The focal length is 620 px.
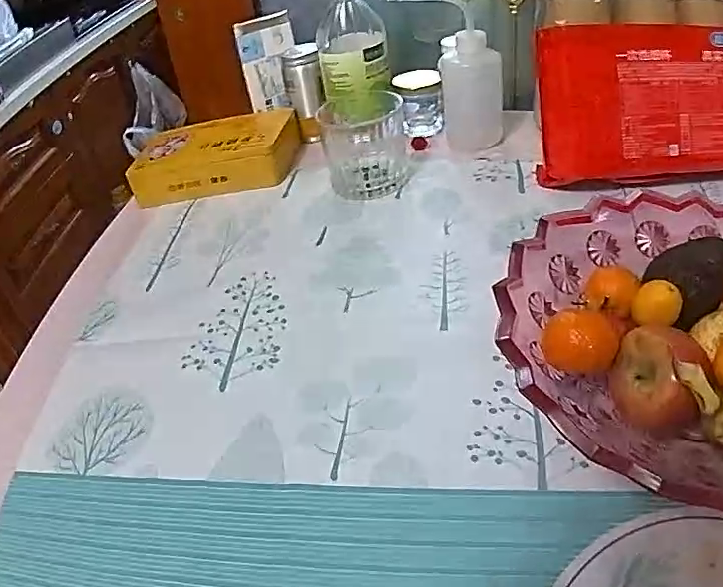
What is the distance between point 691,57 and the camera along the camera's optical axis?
1.586 ft

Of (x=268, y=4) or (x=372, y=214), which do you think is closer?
(x=372, y=214)

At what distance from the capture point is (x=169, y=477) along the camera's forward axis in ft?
1.283

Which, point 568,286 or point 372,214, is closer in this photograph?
point 568,286

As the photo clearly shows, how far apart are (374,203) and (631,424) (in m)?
0.340

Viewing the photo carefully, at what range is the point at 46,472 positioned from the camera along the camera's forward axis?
41.9cm

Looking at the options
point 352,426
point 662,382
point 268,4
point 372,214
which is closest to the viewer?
point 662,382

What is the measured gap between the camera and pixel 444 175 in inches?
23.91

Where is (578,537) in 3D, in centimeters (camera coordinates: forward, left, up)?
(30.4, -11.9, -13.4)

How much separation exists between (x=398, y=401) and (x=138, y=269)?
326 millimetres

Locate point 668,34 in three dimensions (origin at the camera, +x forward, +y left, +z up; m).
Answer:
(0.477, -0.256, 0.254)

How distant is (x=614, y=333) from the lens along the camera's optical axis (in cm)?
33.1

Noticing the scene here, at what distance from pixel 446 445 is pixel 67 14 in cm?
191.8

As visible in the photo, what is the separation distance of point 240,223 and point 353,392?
26.4 cm

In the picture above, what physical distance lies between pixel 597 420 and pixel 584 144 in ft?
0.963

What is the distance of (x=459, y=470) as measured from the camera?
0.353 meters

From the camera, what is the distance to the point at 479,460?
35.6 centimetres

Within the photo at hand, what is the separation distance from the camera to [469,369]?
1.350ft

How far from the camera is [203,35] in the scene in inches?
28.63

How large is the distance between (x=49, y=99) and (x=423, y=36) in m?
1.229

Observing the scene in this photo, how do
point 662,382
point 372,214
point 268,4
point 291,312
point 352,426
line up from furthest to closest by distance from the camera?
point 268,4
point 372,214
point 291,312
point 352,426
point 662,382

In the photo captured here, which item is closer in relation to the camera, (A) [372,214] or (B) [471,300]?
(B) [471,300]

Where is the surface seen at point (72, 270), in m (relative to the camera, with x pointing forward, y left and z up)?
(1.556, 0.792, 0.104)
